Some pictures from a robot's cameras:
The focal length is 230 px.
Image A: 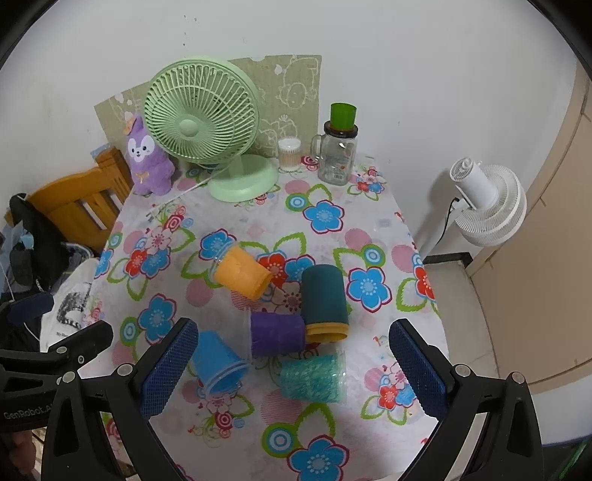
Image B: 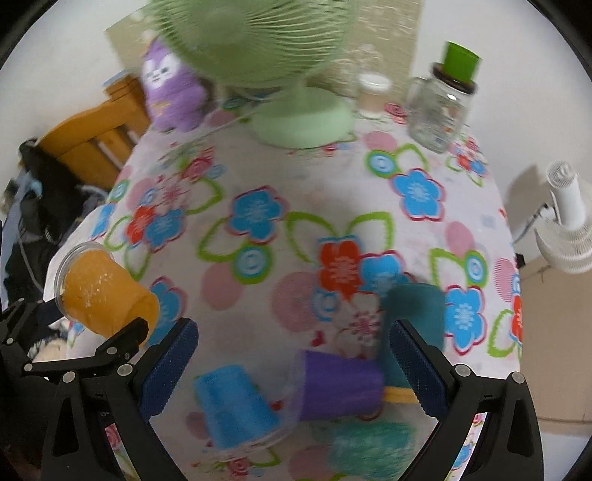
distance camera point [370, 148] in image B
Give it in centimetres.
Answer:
32.3
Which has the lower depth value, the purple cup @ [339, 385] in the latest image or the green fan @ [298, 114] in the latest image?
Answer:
purple cup
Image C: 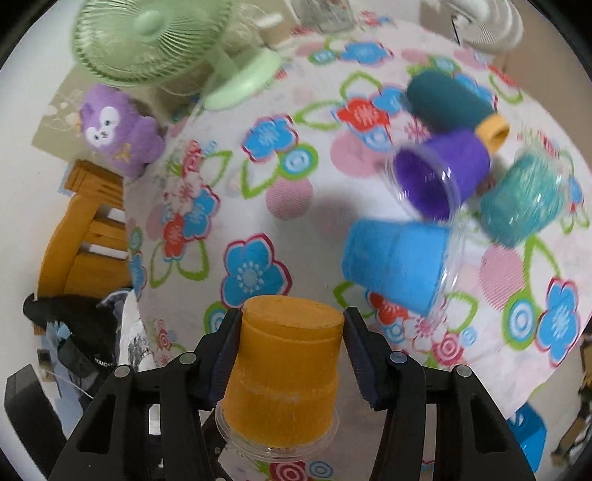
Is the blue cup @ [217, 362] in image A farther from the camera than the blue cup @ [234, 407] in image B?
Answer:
yes
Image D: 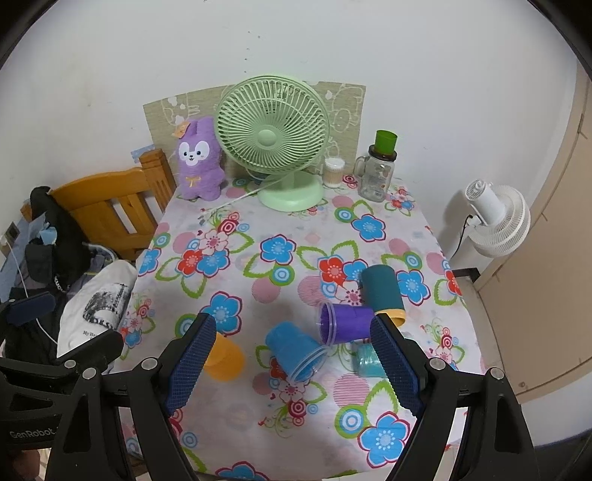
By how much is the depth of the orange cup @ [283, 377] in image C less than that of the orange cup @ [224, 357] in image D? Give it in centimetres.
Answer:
17.7
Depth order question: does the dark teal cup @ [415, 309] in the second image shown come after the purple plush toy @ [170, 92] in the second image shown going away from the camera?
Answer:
no
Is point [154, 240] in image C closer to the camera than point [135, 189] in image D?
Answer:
yes
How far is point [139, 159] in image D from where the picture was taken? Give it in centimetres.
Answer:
52.8
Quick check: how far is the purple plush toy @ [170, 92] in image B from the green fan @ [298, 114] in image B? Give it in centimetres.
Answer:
23.4
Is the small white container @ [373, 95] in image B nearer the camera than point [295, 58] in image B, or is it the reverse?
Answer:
point [295, 58] in image B
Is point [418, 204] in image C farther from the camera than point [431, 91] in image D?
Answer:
no
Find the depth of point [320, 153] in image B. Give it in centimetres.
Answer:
32.4
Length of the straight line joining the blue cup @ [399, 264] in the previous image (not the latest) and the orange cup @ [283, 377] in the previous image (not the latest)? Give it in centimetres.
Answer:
9.7
